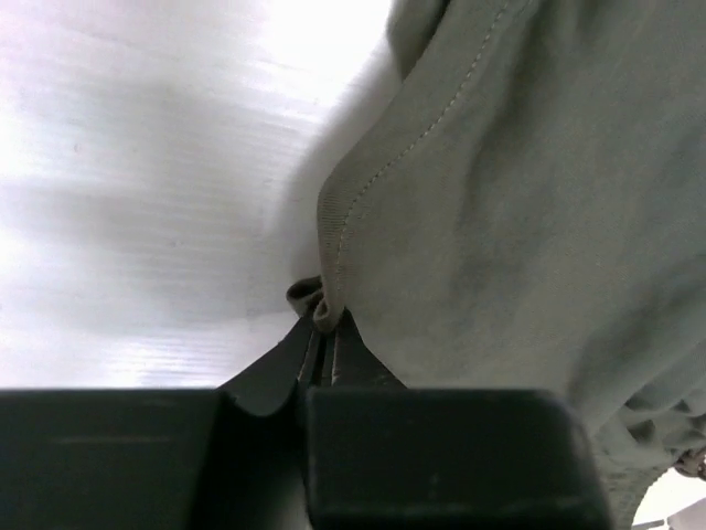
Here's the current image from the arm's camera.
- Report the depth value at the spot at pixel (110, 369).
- 0.155 metres
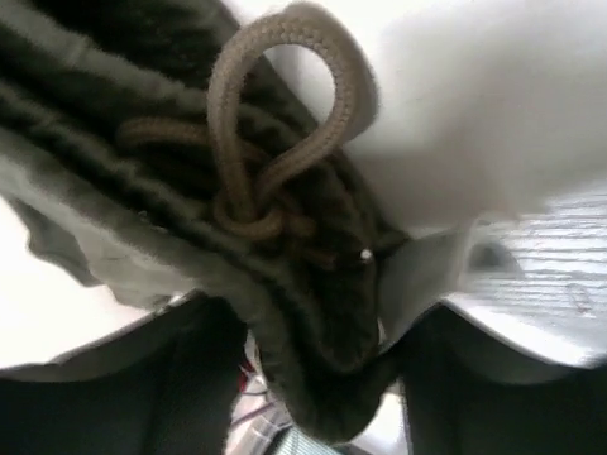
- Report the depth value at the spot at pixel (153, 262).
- 0.106 metres
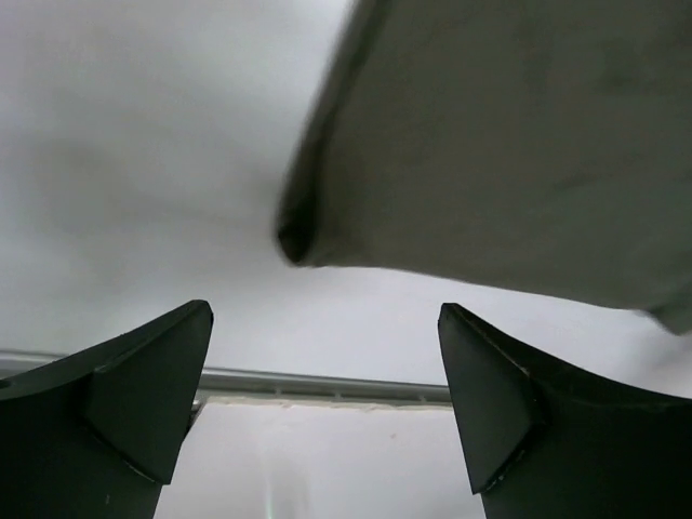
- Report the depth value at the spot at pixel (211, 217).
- 0.191 metres
